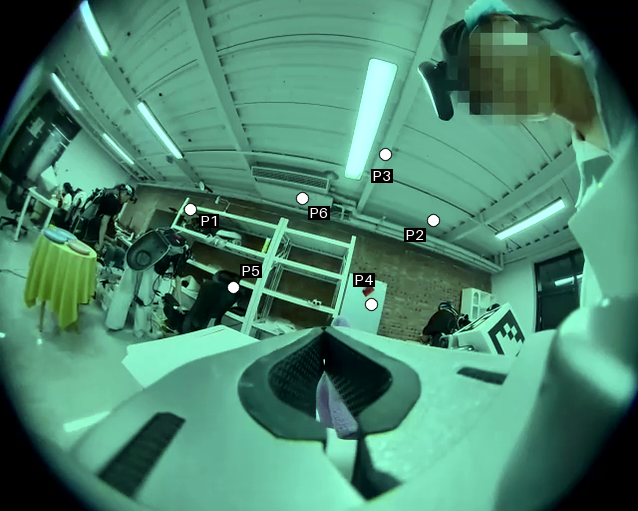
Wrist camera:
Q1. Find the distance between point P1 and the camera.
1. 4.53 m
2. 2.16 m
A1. 2

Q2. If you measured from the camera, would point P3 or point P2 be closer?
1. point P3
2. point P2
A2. 1

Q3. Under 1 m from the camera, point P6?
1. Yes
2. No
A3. 2

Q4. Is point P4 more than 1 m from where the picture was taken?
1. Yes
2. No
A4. 1

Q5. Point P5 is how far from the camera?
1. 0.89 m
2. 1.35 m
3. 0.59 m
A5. 2

